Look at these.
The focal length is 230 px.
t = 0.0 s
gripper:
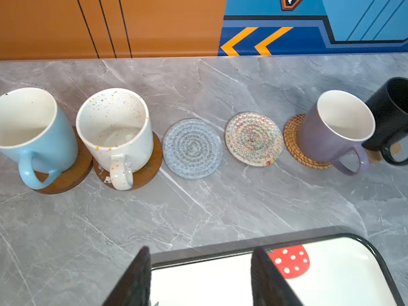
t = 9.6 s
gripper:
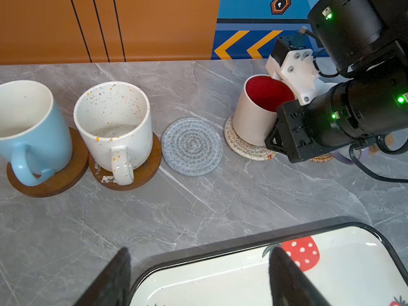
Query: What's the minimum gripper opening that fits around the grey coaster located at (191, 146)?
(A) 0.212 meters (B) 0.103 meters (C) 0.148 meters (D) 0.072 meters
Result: B
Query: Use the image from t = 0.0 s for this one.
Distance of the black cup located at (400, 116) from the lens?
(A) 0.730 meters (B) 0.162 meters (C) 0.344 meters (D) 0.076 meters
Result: C
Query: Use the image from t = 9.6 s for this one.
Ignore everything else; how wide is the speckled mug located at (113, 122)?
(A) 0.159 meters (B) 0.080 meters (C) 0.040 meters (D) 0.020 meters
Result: B
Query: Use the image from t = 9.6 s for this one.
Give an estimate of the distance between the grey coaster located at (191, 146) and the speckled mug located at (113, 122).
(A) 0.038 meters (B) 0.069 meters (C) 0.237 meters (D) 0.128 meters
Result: D
